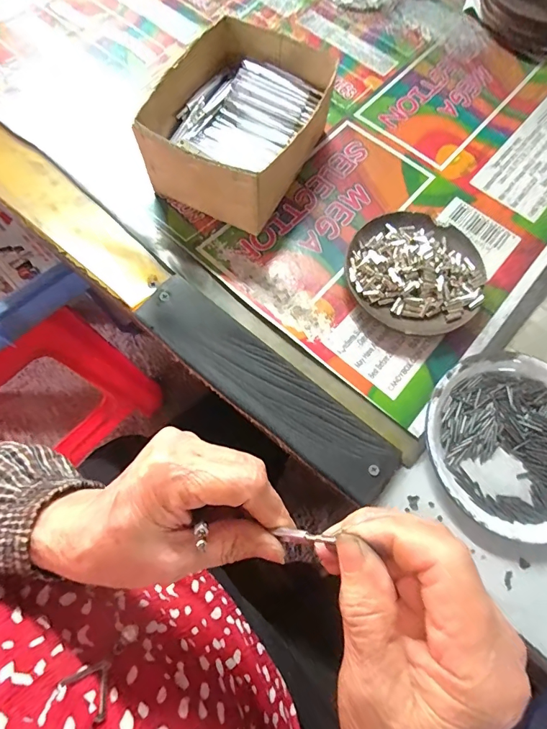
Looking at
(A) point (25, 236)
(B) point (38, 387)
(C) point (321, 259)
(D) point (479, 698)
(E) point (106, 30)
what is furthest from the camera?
(B) point (38, 387)

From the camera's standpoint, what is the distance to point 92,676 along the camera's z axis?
0.718 feet

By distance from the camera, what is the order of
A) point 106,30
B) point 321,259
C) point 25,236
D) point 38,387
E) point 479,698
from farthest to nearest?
1. point 38,387
2. point 25,236
3. point 106,30
4. point 321,259
5. point 479,698

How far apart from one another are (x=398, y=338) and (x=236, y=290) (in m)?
0.139

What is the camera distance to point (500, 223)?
38.2cm

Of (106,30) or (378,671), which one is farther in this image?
(106,30)

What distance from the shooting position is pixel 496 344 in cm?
33.7

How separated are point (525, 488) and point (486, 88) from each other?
41.5cm

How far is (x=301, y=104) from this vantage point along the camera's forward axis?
1.215 feet

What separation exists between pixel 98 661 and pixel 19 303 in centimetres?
35.7

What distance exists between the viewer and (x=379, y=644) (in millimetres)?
151

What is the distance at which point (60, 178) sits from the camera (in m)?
0.373

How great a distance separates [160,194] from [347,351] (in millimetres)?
220

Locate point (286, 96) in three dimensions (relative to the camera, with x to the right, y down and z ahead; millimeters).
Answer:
(12, -242, 368)

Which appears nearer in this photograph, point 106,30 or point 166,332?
point 166,332

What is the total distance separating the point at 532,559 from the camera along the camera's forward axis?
0.284 m

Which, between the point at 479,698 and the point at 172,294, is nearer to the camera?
the point at 479,698

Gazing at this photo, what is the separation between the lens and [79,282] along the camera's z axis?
18.68 inches

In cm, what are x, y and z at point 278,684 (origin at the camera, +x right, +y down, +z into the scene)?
(0.4, 26.2, 33.3)

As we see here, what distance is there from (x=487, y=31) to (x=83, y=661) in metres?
0.697

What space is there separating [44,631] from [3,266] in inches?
18.35

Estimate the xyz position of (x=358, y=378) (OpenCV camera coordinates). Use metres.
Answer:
(0.066, 0.011, 0.318)

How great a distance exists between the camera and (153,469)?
18.3cm
